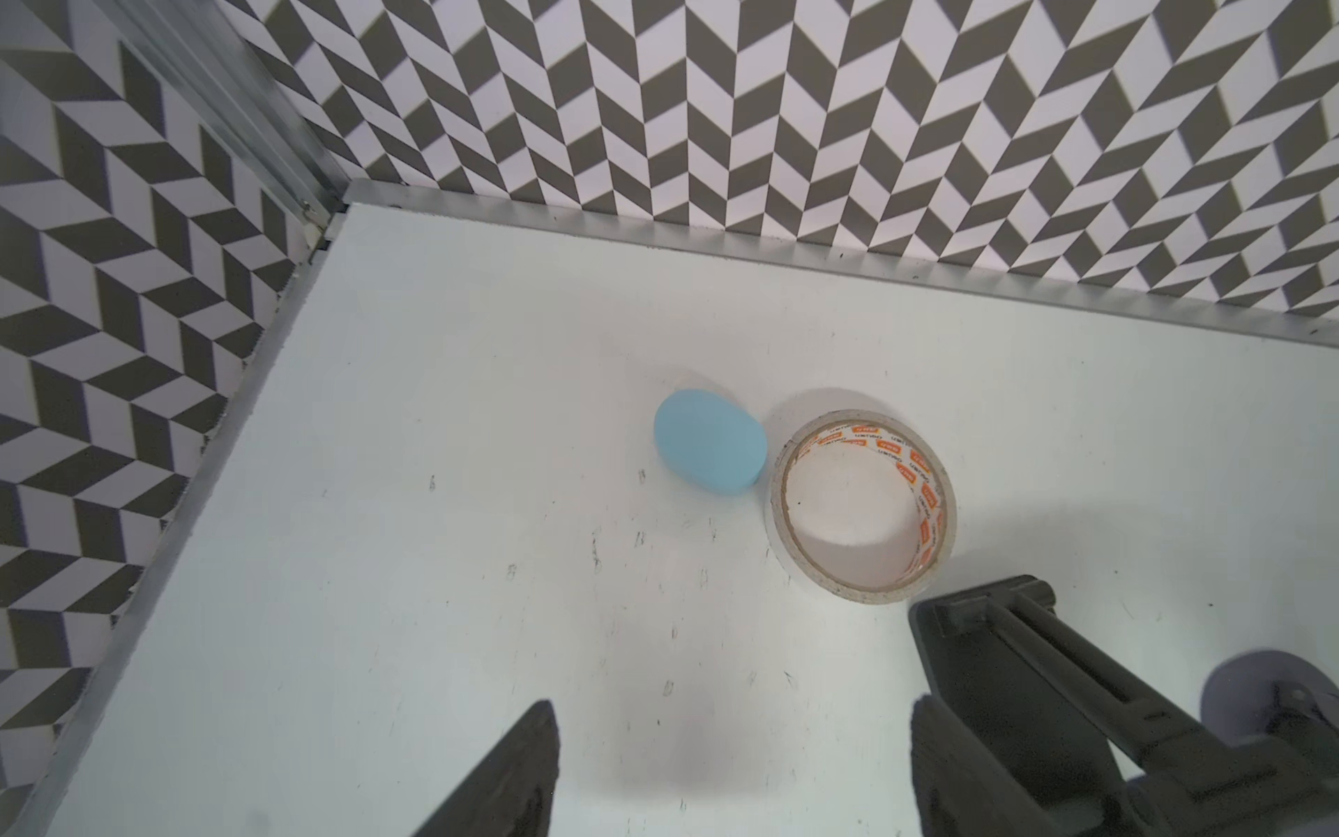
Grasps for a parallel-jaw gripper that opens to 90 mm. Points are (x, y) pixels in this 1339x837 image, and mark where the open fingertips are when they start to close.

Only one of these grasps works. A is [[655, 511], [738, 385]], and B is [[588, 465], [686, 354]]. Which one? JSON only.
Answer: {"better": "A", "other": "misses"}

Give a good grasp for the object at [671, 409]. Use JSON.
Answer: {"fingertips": [[696, 518], [720, 389]]}

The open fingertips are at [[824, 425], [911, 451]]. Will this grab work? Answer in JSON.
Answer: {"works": false, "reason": "too_narrow"}

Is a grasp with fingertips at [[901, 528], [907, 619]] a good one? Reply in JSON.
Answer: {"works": false, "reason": "slips"}

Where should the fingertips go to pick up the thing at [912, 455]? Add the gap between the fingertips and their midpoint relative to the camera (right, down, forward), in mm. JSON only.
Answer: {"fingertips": [[831, 402], [846, 467]], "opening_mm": 37, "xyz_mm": [66, -12, 263]}

